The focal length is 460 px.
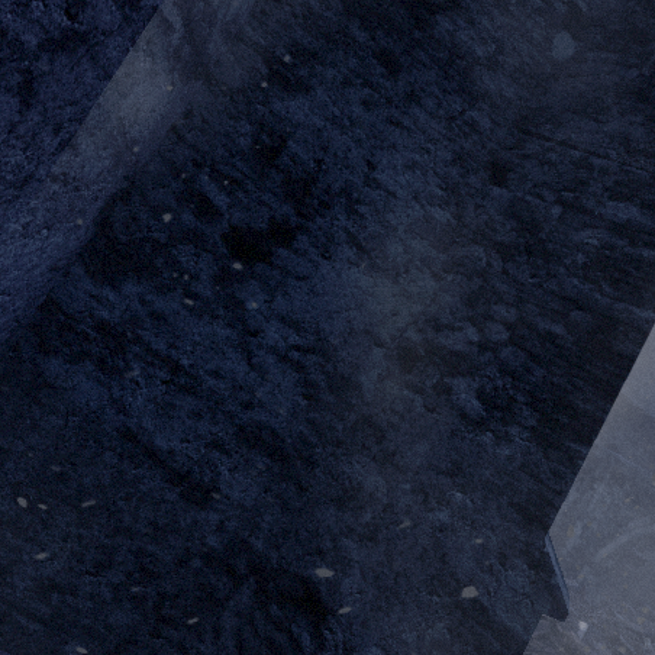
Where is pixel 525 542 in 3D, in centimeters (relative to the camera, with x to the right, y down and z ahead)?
(111, 120, 256)

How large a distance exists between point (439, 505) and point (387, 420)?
599mm

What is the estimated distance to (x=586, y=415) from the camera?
259 centimetres

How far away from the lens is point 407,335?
10.5 feet

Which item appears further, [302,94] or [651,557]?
[651,557]

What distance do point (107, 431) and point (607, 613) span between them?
16.2 metres

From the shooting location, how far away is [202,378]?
3.18 meters

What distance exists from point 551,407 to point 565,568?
14701mm

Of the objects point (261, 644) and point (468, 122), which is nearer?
point (261, 644)

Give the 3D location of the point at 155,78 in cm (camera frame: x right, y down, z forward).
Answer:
(-89, -131, 248)

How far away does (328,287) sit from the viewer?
3.23 metres

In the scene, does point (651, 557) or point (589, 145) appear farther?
point (651, 557)

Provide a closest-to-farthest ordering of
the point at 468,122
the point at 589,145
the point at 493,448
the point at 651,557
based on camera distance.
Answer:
the point at 493,448 → the point at 589,145 → the point at 468,122 → the point at 651,557

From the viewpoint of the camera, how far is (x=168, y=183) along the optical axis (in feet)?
10.1

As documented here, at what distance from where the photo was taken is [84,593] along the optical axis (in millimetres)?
3199

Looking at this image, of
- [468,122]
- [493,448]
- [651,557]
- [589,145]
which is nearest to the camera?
[493,448]

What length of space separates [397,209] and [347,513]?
2.07 meters

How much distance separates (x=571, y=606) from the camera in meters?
12.3

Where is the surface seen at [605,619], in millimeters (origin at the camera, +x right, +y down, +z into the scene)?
(7392, 7723, 12062)

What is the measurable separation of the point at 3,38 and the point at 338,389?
2.47 metres

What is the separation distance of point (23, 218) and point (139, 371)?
47.2 inches

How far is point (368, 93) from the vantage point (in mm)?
3165

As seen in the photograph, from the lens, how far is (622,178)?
9.34 feet
